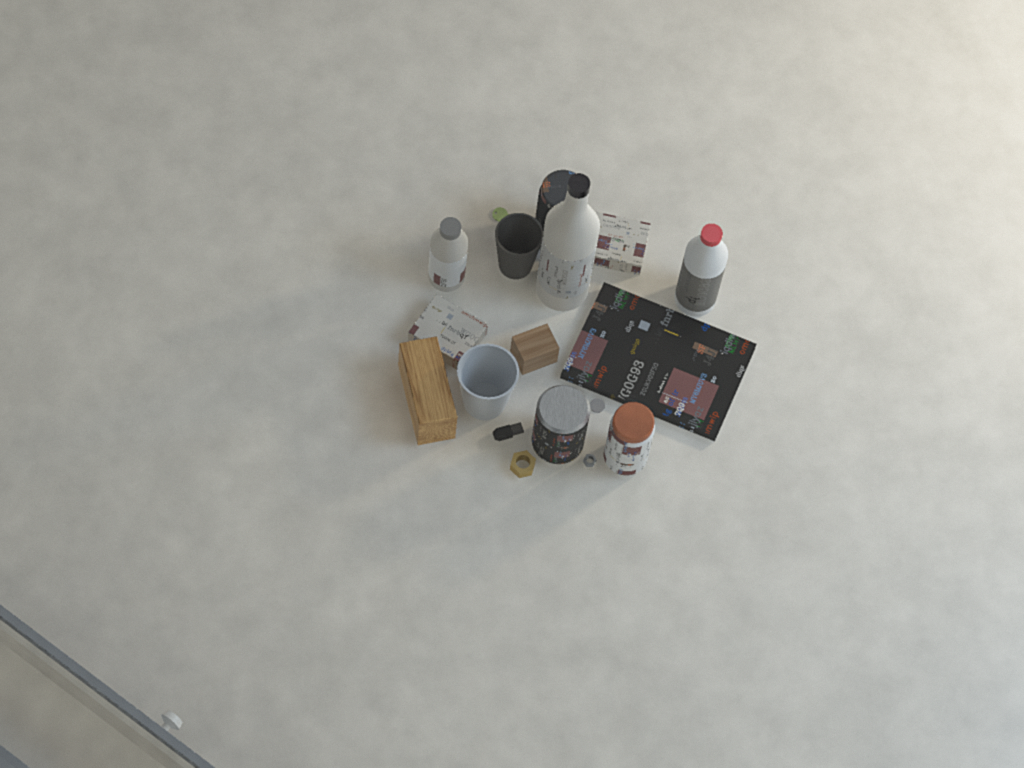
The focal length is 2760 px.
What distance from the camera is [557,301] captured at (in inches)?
154.71

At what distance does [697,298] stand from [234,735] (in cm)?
90.0

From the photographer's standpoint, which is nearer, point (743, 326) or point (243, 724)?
point (243, 724)

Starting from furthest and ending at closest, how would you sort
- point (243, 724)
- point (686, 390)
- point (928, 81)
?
point (928, 81)
point (686, 390)
point (243, 724)

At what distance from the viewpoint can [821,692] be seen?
3724mm

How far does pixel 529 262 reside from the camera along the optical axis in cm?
392.4

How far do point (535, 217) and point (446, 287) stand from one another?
0.164 m

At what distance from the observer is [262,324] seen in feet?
12.848

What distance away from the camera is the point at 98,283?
3.929 meters

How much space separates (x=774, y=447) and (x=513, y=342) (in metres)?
0.396

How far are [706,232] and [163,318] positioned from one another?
30.63 inches

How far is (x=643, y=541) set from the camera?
380.5 centimetres

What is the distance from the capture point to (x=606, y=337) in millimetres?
3924

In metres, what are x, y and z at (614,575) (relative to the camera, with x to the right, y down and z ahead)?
(0.140, 0.262, 3.781)

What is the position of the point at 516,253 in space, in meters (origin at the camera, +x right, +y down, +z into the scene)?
(0.007, -0.188, 3.987)

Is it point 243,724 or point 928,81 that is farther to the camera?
point 928,81

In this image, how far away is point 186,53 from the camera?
410.5 centimetres
